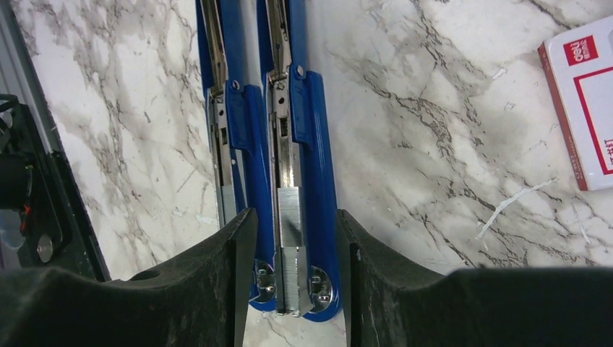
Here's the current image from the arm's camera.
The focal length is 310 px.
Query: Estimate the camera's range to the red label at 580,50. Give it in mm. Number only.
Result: 131
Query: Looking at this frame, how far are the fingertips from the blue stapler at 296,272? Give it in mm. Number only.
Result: 36
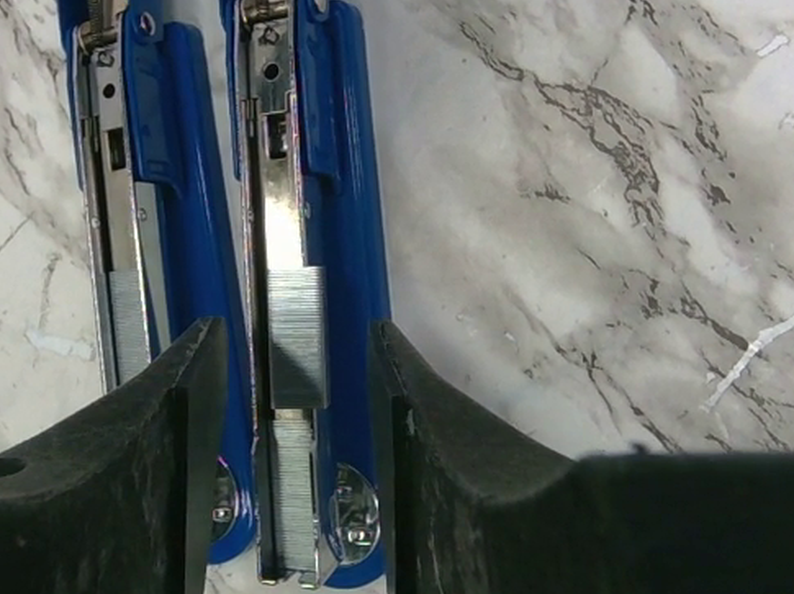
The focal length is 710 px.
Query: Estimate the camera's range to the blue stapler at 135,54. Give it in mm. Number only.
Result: 184
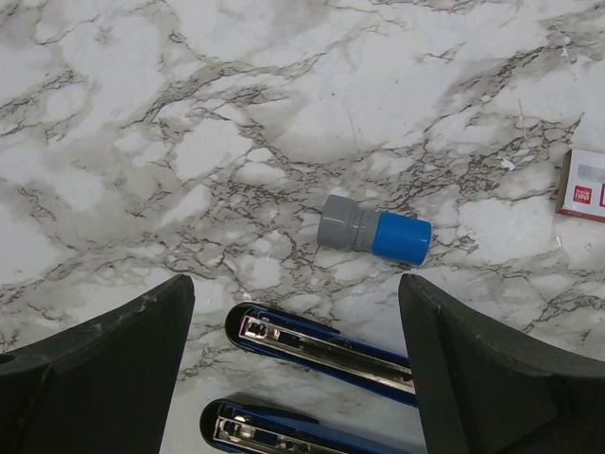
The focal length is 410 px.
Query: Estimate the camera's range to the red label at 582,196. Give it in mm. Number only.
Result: 242
